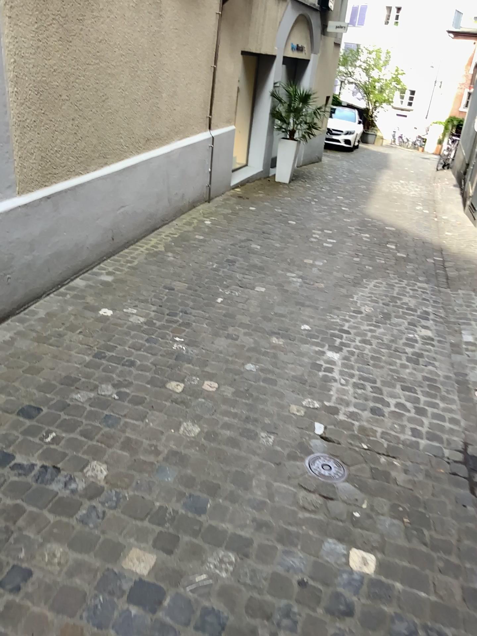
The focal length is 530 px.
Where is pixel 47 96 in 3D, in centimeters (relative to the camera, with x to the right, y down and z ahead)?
(-111, -125, 308)

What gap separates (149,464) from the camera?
7.15ft

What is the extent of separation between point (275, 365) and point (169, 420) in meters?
0.85

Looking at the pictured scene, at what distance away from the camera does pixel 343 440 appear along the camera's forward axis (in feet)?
8.27

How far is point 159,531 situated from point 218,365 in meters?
1.25

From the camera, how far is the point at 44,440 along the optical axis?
87.3 inches

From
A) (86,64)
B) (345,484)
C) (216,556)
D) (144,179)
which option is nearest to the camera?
(216,556)

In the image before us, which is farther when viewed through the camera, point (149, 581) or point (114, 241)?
point (114, 241)

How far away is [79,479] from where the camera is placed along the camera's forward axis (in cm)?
204

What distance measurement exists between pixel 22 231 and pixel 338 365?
2.02 meters

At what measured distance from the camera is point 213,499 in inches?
80.8

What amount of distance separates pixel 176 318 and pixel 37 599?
2.09 meters

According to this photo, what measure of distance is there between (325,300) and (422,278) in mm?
1366

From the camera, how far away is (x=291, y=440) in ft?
8.10

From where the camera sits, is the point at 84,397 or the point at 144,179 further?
the point at 144,179

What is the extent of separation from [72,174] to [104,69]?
81cm

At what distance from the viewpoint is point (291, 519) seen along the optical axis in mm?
2012

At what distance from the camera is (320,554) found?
6.15ft

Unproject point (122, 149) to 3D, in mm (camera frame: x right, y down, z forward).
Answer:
(-909, -1271, 4141)

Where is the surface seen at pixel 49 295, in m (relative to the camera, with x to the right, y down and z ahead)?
(-1.24, -0.10, 3.49)

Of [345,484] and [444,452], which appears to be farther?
[444,452]

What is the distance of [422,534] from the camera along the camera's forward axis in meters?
2.03

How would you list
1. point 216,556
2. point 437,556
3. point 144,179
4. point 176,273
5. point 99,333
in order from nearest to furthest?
point 216,556
point 437,556
point 99,333
point 176,273
point 144,179
